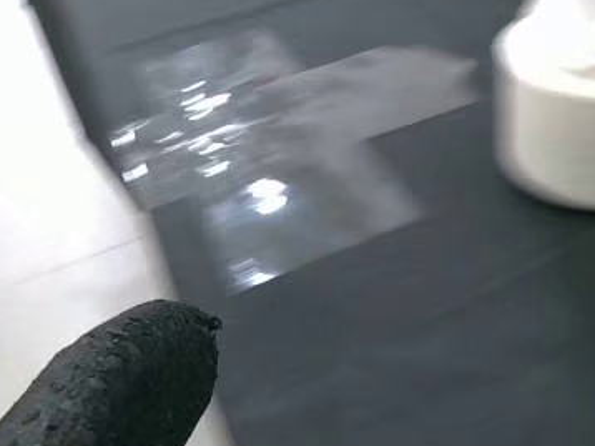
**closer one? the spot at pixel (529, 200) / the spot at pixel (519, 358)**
The spot at pixel (519, 358)

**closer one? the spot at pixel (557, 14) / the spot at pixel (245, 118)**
The spot at pixel (557, 14)

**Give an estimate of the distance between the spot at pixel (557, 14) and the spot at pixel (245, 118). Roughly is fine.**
6 in

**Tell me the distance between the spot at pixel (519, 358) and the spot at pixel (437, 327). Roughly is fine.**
1 in

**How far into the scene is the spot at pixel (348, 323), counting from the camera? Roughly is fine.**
9 in

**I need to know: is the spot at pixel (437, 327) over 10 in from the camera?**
No

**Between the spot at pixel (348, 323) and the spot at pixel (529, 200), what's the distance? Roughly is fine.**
3 in

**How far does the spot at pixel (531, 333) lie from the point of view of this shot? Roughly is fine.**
8 in

